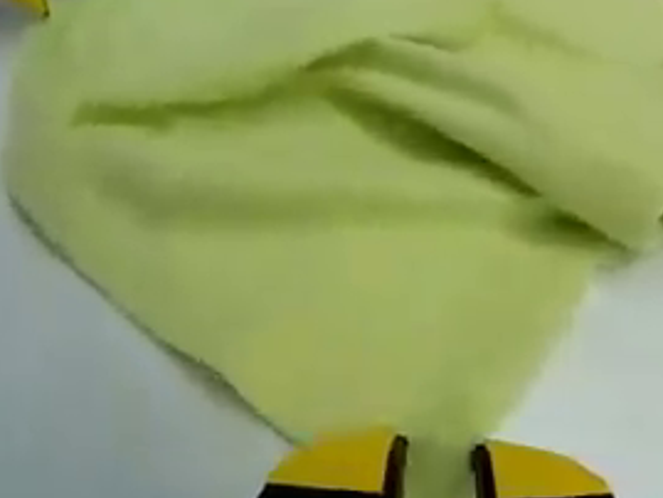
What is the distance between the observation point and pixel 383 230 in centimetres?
15.7

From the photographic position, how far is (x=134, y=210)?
0.545 ft

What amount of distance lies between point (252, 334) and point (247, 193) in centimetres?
4.9

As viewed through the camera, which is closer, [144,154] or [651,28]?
[144,154]

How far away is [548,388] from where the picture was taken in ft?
0.42

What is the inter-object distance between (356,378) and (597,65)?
167 millimetres

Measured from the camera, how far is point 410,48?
173 mm

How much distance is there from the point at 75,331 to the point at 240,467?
66 millimetres

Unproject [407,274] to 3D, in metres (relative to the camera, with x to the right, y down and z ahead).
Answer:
(0.022, 0.007, 0.148)

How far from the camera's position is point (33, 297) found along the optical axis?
0.15 meters

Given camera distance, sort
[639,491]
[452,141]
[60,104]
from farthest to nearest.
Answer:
[60,104]
[452,141]
[639,491]

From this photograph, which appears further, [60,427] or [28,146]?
[28,146]

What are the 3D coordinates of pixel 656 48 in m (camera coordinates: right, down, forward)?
(0.153, -0.095, 0.201)

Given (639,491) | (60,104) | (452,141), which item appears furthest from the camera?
(60,104)

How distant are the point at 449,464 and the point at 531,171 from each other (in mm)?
92

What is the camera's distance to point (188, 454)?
0.414 ft

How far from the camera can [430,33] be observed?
18.8 cm

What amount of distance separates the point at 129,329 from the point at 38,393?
3.7 cm

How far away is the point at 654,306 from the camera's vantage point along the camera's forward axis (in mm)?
139

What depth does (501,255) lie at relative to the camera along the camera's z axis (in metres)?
0.15

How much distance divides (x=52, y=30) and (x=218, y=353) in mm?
213

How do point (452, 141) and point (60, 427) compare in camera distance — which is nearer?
point (60, 427)

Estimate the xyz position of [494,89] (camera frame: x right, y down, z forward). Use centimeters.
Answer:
(5.3, -5.2, 16.1)
